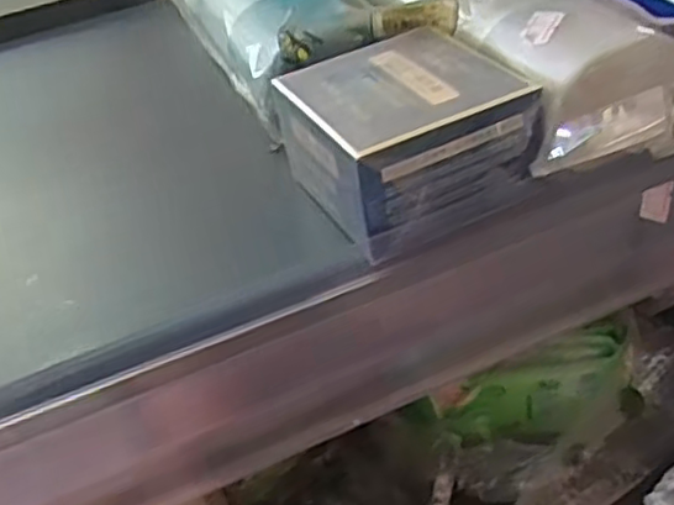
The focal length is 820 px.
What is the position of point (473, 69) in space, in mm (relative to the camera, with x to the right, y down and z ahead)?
(48, -64, 281)

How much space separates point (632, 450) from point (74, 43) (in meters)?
0.418

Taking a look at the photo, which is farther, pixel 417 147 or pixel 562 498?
pixel 562 498

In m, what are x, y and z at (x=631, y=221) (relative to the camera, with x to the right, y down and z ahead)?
(0.109, -0.011, 0.297)

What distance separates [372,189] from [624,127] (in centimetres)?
8.2

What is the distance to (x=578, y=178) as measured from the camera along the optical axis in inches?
11.32

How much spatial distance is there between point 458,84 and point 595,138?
4.9 centimetres

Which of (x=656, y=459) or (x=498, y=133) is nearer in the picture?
(x=498, y=133)

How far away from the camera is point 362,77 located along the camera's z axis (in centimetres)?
28.7

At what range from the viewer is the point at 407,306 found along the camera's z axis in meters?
0.282

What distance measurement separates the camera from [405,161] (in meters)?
0.255

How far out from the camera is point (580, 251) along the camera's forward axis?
297mm

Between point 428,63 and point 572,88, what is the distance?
0.172 feet

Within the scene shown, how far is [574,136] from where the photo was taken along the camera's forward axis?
0.865 ft

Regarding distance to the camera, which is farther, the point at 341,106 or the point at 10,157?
the point at 10,157

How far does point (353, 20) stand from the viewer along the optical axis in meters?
0.312

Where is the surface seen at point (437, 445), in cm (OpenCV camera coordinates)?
(6.1, 11.6, 49.4)

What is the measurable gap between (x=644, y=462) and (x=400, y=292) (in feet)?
0.948

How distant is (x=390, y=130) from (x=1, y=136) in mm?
296

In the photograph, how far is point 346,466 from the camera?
51.6 centimetres

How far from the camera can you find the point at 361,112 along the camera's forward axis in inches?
10.48
